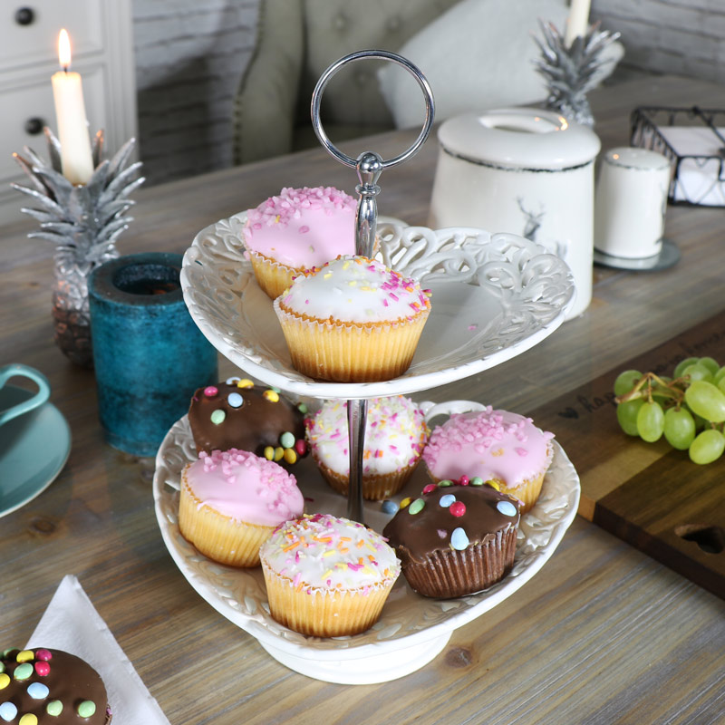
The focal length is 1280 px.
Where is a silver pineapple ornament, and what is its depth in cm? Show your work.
Pixel: (79, 229)
Opposite edges: (73, 362), (99, 131)
Size in the image = √((99 - 73)² + (362 - 131)²) = 232 px
True size ≈ 15.3 cm
Depth = focal length · true size / size in the image = 1280 · 15.3 / 232 = 84.4 cm
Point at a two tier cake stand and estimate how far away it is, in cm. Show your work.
Pixel: (449, 350)
Opposite edges: (326, 676), (421, 73)
Size in the image = √((421 - 326)² + (676 - 73)²) = 610 px
True size ≈ 31.4 cm
Depth = focal length · true size / size in the image = 1280 · 31.4 / 610 = 65.9 cm
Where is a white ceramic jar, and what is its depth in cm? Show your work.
Pixel: (522, 182)
Opposite edges: (444, 122), (593, 238)
Size in the image = √((593 - 444)² + (238 - 122)²) = 189 px
True size ≈ 13.3 cm
Depth = focal length · true size / size in the image = 1280 · 13.3 / 189 = 90.1 cm
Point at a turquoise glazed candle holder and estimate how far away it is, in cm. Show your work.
Pixel: (144, 350)
Opposite edges: (140, 254), (149, 455)
Size in the image = √((149 - 140)² + (455 - 254)²) = 201 px
True size ≈ 12.3 cm
Depth = focal length · true size / size in the image = 1280 · 12.3 / 201 = 78.3 cm
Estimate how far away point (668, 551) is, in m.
0.731
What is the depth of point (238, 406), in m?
0.720
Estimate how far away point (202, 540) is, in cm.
66.6
